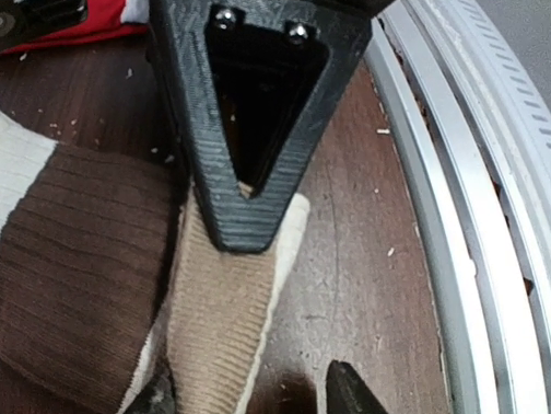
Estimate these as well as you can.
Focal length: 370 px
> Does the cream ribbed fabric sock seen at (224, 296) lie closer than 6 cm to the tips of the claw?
yep
